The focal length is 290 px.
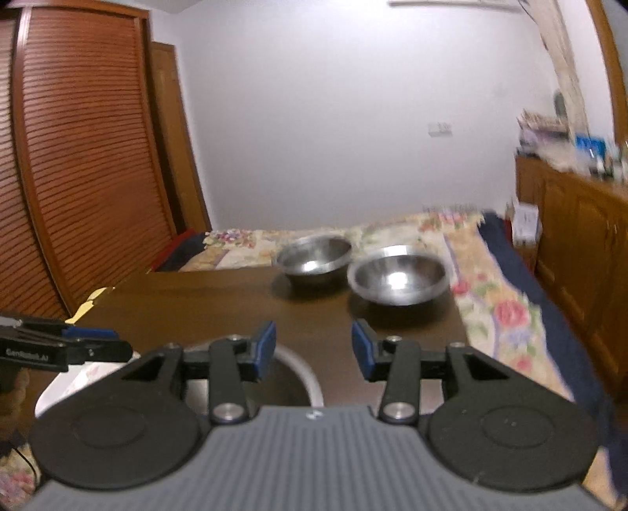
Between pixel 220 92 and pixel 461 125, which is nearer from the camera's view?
pixel 461 125

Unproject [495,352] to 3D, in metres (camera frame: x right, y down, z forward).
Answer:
(0.417, 0.217, 0.552)

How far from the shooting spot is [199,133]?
2.197 m

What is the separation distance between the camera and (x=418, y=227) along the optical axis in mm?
1272

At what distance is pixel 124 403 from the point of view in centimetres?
5.0

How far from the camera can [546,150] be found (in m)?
1.256

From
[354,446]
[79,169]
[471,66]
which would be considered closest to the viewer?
[354,446]

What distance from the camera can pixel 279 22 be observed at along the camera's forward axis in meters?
1.658

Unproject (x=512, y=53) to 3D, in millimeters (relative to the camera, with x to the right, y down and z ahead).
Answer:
(1444, -1499, 1343)

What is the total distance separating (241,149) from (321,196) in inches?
29.86

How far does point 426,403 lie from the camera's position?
214 mm

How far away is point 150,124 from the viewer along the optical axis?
45.17 inches

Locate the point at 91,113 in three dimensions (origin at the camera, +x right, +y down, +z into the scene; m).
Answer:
(-0.913, -0.589, 0.802)

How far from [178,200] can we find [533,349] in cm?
157.7

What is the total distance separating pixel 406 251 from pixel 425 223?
3.221 ft

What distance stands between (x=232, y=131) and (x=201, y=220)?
798mm

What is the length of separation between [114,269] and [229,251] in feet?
1.840

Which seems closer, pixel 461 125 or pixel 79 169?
pixel 79 169

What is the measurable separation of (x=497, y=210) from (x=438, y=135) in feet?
2.424

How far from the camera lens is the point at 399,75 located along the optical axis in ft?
5.524

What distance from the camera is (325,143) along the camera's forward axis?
2021mm

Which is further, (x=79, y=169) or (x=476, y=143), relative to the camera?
(x=476, y=143)

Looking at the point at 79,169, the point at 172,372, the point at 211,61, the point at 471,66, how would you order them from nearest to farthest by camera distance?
the point at 172,372
the point at 79,169
the point at 471,66
the point at 211,61
